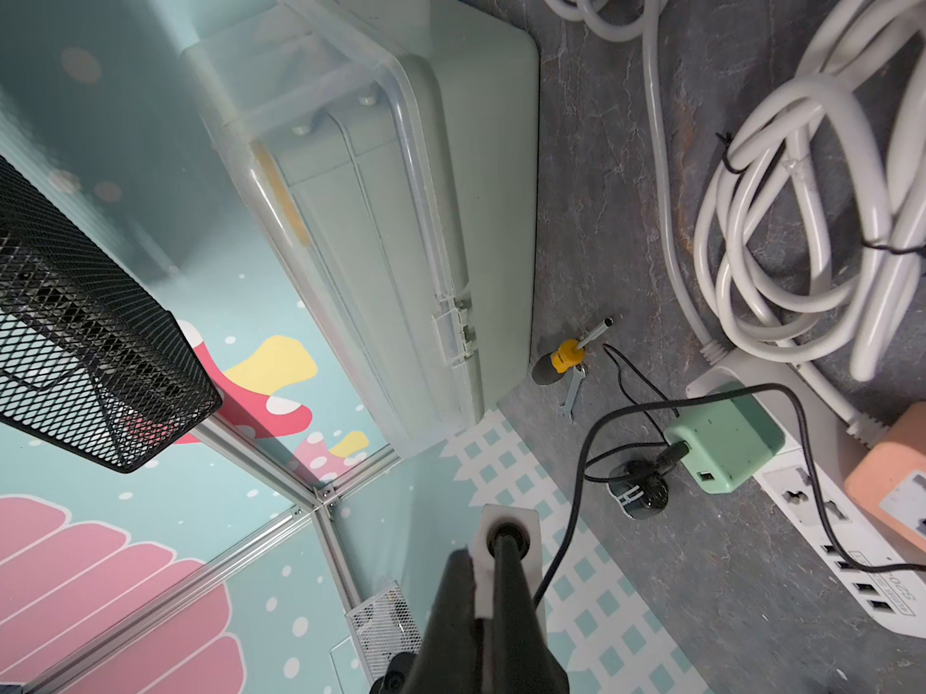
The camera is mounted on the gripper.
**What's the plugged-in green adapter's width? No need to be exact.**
0.05m.

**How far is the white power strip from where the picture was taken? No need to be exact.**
0.20m.

